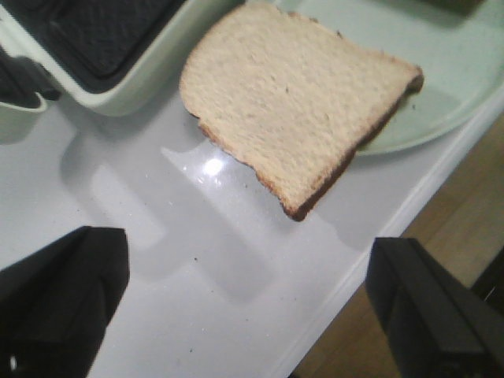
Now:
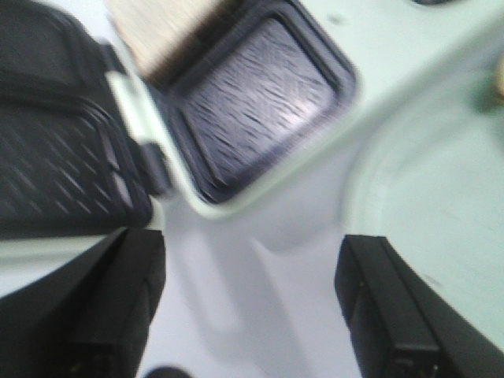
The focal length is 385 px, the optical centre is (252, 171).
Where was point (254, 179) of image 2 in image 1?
[136, 52]
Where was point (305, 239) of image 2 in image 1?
hidden
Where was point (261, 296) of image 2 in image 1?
[177, 195]
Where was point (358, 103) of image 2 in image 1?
out of view
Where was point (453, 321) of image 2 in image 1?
on the gripper
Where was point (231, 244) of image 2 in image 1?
[139, 161]
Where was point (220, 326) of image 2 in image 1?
[143, 242]
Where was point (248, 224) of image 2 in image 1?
[152, 136]
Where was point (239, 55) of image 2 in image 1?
out of view
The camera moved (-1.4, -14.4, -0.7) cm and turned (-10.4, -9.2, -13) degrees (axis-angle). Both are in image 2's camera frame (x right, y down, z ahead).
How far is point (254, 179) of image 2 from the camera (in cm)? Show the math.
Same point in image 1: (136, 52)
Lens distortion: small
Corrected for the turn = (136, 52) rotated by (10.4, 9.2, 13) degrees = (233, -43)
Parallax in y = -43 - 179 = -222 px
Pixels from centre = -43 - 171 = -214 px
Depth = (focal length * move down - pixels from centre * move ahead) / parallax = (385 * (-14.4) - (-214) * (-0.7)) / (-222) = (-5544 - 149.8) / (-222) = -5693.8 / (-222) = 25.6 cm
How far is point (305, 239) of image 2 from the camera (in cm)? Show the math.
Same point in image 1: hidden, so can't triangulate
Estimated depth ~ 29.9 cm
